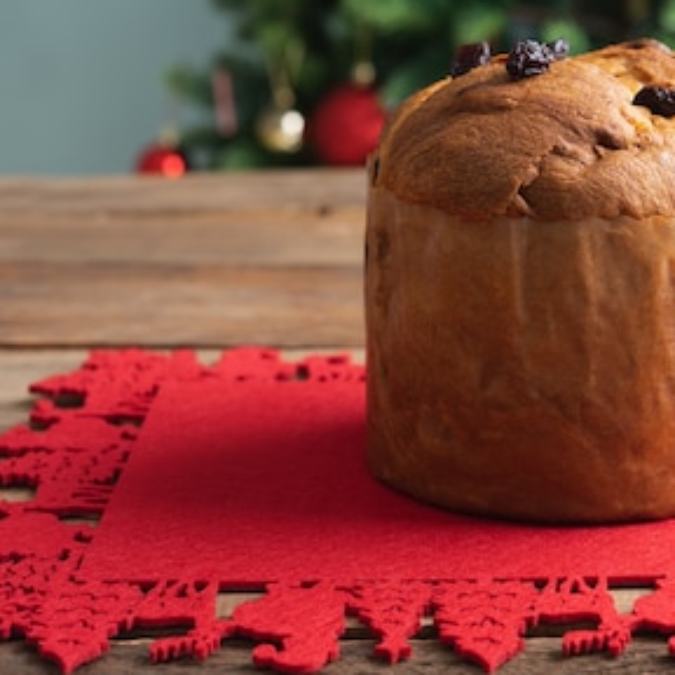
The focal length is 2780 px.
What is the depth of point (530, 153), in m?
0.911
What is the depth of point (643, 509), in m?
0.924
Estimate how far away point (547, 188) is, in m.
0.905
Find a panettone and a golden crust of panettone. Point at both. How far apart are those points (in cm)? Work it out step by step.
Panettone: at (582, 284), depth ~ 90.8 cm
Golden crust of panettone: at (587, 139), depth ~ 91.6 cm
Offset in the image plane ~ 4.8 cm
Depth offset = 91.6 - 90.8 = 0.8 cm
Total distance = sqrt(offset in the image plane**2 + depth offset**2) = sqrt(4.8**2 + 0.8**2) = 4.9 cm
